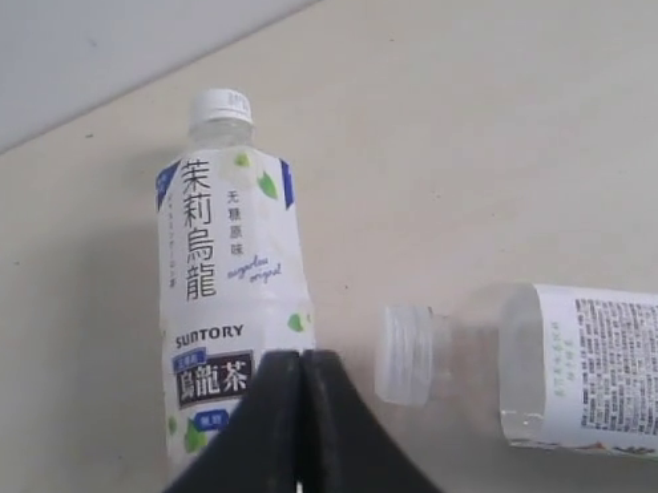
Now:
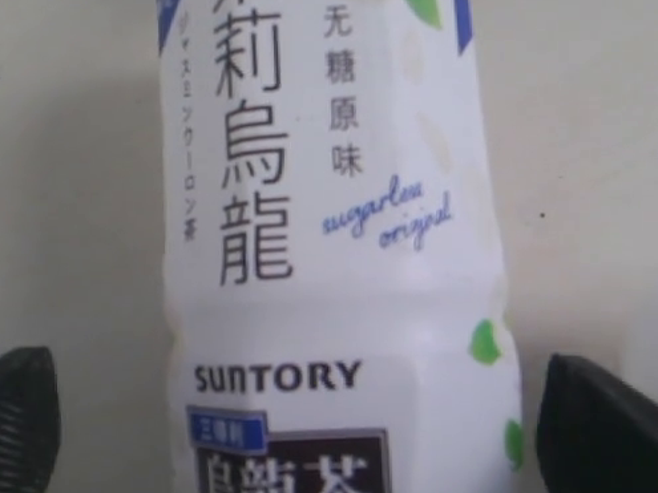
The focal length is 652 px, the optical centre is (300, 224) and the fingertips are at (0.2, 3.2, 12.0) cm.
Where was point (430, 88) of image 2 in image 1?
[271, 222]
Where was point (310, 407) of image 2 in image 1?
[223, 344]
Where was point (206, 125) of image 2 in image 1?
[180, 240]
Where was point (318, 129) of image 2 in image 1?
[225, 238]
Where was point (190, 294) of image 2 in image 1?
[173, 309]
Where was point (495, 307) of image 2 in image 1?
[301, 310]
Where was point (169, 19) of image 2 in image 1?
[162, 196]
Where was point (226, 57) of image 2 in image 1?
[188, 211]
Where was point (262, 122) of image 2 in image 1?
[203, 236]
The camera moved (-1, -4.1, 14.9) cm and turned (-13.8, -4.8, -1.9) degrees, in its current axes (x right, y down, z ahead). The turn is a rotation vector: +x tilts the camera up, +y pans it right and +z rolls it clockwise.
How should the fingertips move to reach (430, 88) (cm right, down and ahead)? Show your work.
Same point in image 1: (271, 222)
Lens distortion: small
Without the rotation = (271, 222) rotated by (13.8, 4.8, 1.9) degrees = (329, 62)
Parallax in x = 329 − 430 = -101 px
Pixels from centre = 329 − 300 = 29 px
Depth = (focal length × move right − pixels from centre × move ahead) / parallax = (652 × (-1) − 29 × 14.9) / (-101) = (-652 − 432.1) / (-101) = -1084.1 / (-101) = 10.7 cm
Right of the camera = (x − centre x) × depth / focal length = (430 − 300) × 10.7 / 652 = 2.1 cm
Down from the camera = (y − centre y) × depth / focal length = (88 − 224) × 10.7 / 652 = -2.2 cm
From the fingertips = (right, down, depth) − fingertips = (2.1, -2.2, 10.7) − (0.2, 3.2, 12.0) = (1.9, -5.4, -1.3) cm
Between the fingers? no
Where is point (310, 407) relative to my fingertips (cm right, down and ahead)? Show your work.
Same point in image 1: (223, 344)
Lens distortion: small
Without the rotation = (223, 344) rotated by (13.8, 4.8, 1.9) degrees = (278, 184)
Parallax in y = 184 − 407 = -223 px
Pixels from centre = 184 − 224 = -40 px
Depth = (focal length × move down − pixels from centre × move ahead) / parallax = (652 × (-4.1) − (-40) × 14.9) / (-223) = (-2673.2 − (-596)) / (-223) = -2077.2 / (-223) = 9.3 cm
Right of the camera = (x − centre x) × depth / focal length = (310 − 300) × 9.3 / 652 = 0.1 cm
Down from the camera = (y − centre y) × depth / focal length = (407 − 224) × 9.3 / 652 = 2.6 cm
From the fingertips = (right, down, depth) − fingertips = (0.1, 2.6, 9.3) − (0.2, 3.2, 12.0) = (-0.1, -0.6, -2.7) cm
Between the fingers? maybe
